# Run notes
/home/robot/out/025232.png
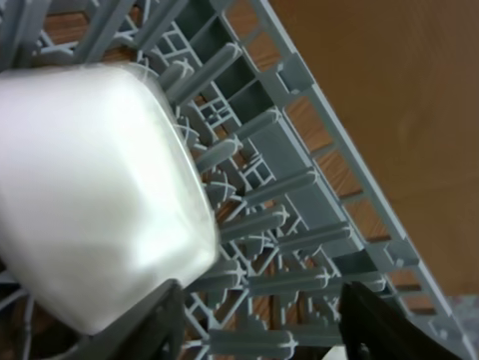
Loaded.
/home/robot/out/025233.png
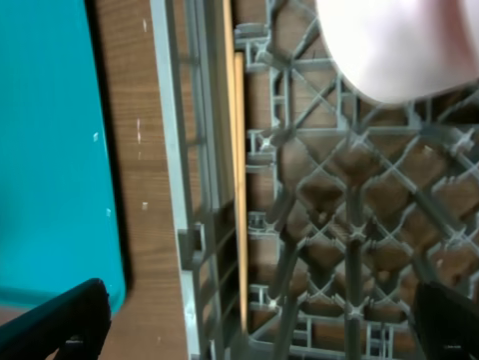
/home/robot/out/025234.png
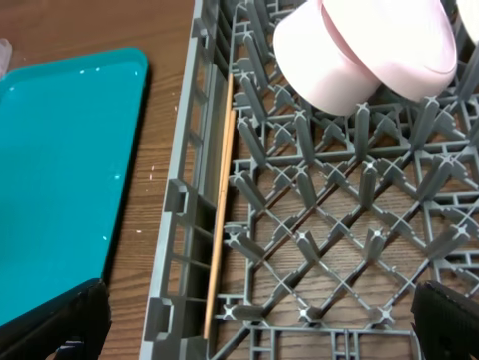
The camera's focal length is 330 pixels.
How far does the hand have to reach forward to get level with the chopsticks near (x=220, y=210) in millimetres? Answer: About 218 mm.
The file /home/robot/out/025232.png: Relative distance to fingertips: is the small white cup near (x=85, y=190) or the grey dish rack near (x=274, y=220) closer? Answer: The small white cup.
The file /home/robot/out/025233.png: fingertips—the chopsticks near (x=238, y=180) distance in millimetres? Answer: About 180 mm.
